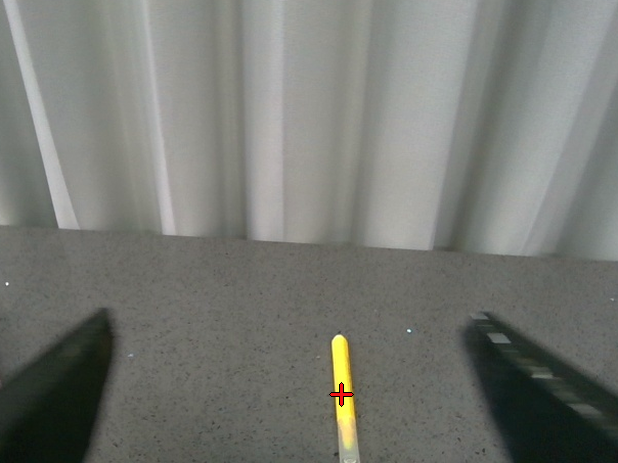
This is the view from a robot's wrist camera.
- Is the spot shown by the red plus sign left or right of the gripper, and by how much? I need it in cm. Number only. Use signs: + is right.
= +8.0
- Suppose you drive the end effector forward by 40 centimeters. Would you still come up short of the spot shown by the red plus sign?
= No.
